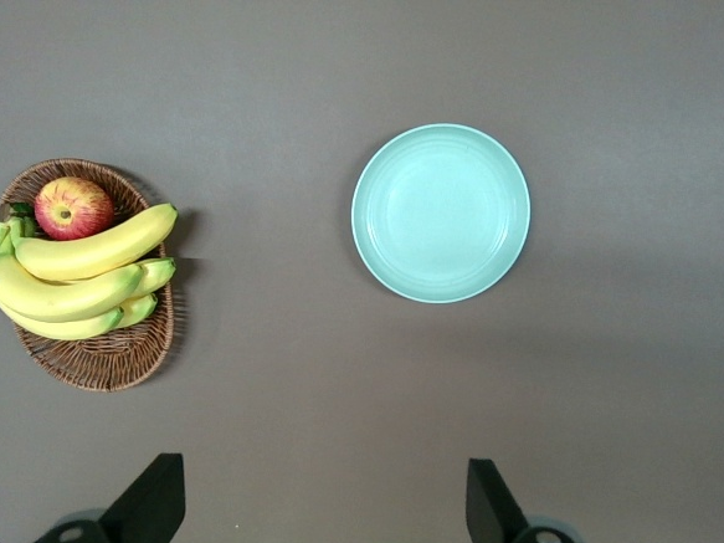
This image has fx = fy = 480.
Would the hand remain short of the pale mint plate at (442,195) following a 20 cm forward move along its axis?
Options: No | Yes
Yes

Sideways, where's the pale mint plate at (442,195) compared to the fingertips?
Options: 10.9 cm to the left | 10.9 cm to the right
10.9 cm to the right

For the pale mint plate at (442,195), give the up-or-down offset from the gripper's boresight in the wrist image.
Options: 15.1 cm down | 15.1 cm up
15.1 cm up

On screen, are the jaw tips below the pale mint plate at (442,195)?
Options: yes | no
yes

